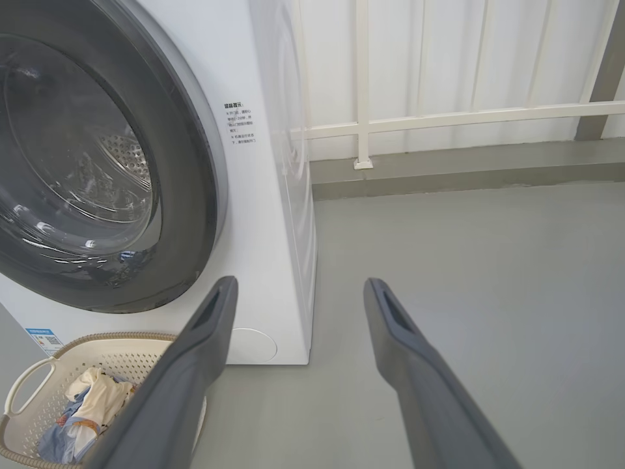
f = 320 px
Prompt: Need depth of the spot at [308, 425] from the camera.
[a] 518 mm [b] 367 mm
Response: a

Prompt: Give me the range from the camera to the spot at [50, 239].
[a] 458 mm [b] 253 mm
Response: a

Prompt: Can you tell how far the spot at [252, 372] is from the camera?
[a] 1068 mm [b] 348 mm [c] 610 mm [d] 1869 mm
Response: c

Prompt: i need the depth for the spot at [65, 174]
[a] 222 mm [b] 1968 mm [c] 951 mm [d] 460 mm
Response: d

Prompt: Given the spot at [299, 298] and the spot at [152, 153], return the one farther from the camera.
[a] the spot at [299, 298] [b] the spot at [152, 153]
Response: a

